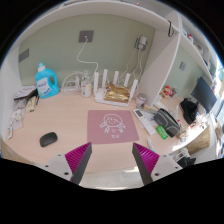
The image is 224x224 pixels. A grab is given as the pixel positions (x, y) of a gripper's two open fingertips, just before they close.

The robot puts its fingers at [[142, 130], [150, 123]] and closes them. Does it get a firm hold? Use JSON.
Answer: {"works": true}

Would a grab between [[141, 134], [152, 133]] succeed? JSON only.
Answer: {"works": false, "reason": "finger_hits_object"}

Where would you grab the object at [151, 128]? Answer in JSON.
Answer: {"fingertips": [[139, 123], [148, 119]]}

